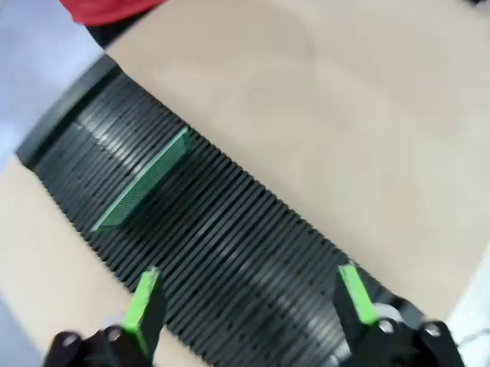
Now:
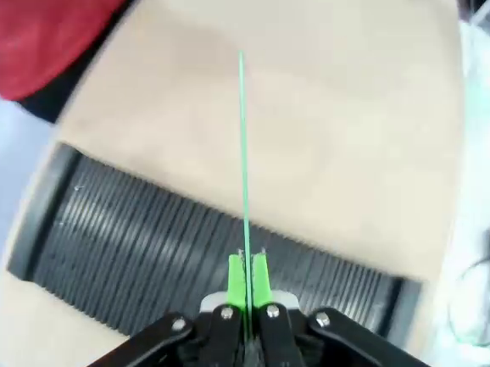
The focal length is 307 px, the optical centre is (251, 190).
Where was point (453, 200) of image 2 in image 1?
[487, 243]
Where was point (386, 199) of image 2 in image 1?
[414, 213]
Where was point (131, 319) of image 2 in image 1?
[104, 236]
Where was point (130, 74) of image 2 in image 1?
[195, 16]
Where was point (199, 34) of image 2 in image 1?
out of view
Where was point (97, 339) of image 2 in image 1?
[67, 247]
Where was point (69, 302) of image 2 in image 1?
[56, 201]
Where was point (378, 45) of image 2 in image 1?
[451, 60]
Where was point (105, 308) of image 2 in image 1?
[85, 217]
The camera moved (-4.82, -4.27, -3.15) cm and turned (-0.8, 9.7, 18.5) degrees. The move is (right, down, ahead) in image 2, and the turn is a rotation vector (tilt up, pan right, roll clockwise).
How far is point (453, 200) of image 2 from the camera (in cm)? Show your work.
Match in image 1: (487, 243)
Lens distortion: too large to triangulate
Estimated depth: about 39.0 cm
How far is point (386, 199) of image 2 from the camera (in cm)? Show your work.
Match in image 1: (414, 213)
Lens distortion: too large to triangulate
Estimated depth: about 38.3 cm
